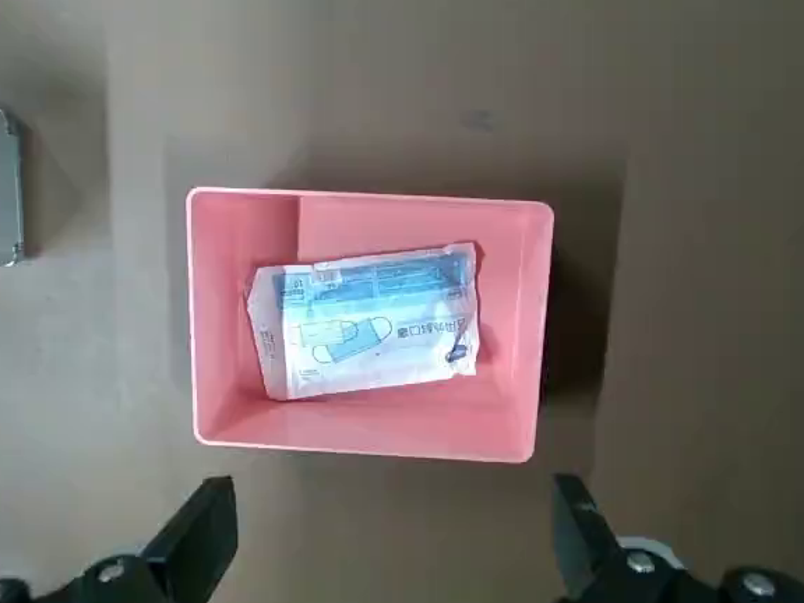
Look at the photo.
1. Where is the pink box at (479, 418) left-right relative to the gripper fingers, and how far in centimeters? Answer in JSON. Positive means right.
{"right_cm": 6.2}
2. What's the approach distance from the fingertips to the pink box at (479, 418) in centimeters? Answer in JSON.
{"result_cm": 41.0}
